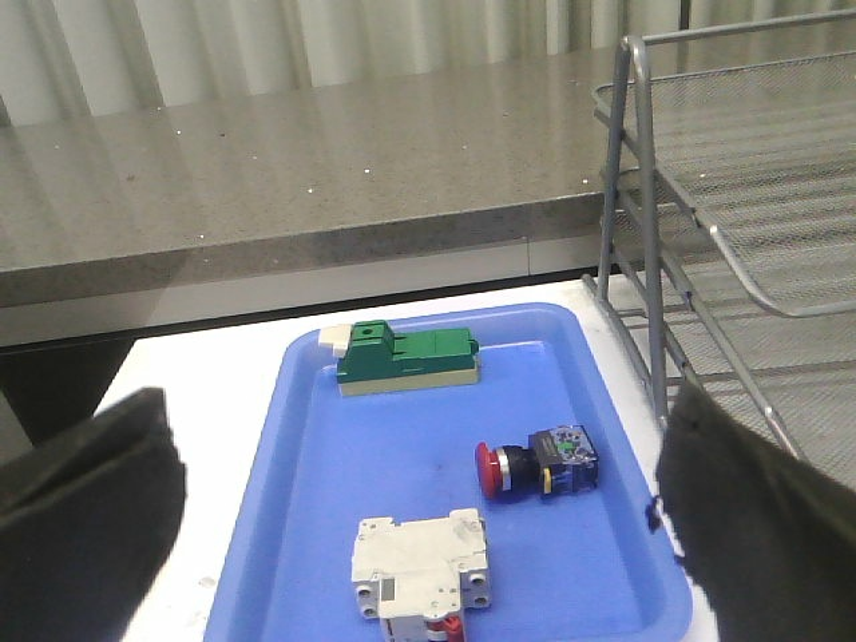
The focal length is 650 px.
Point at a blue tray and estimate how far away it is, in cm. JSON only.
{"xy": [581, 571], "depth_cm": 38.8}
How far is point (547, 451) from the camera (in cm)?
43.3
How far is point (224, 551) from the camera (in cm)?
43.7
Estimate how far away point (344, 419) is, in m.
0.533
